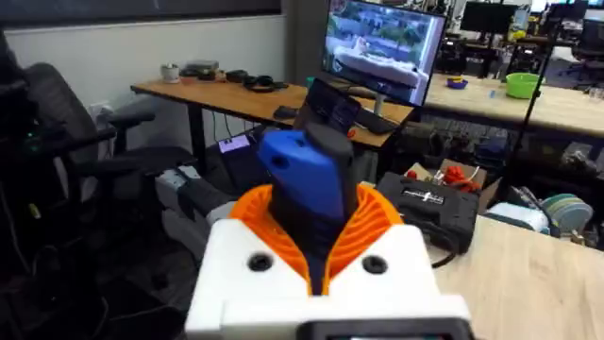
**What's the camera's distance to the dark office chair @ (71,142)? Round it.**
1.1 m

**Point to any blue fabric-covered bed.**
no blue fabric-covered bed visible

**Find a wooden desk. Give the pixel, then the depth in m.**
(236,99), 2.0 m

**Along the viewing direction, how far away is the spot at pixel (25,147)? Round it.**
1.0 m

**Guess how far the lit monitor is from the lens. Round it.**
1.5 m

